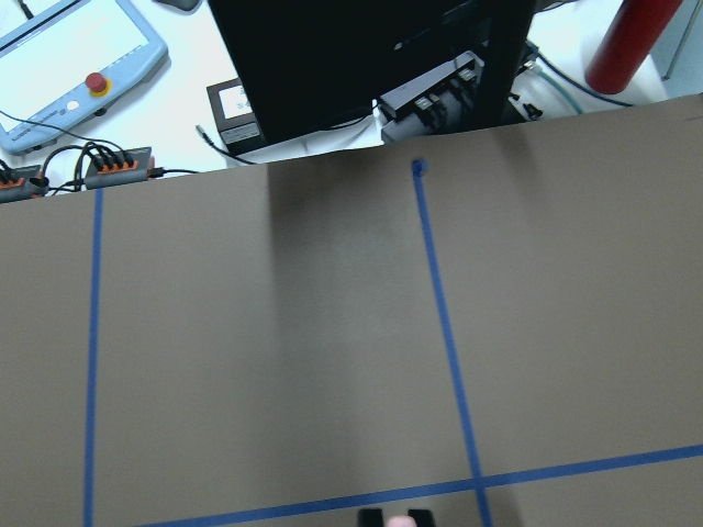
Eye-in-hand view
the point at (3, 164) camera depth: 74.1cm
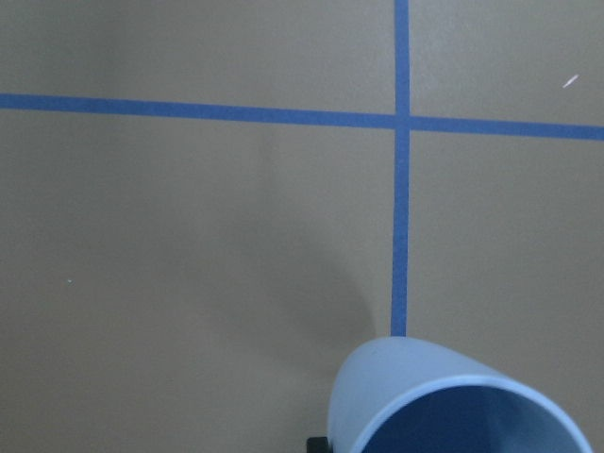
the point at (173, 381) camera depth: 27.1cm
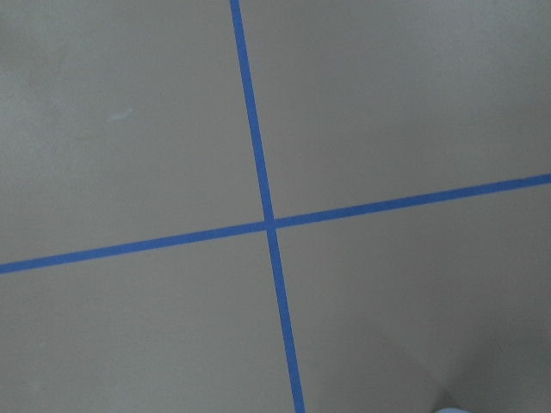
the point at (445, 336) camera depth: 40.8cm
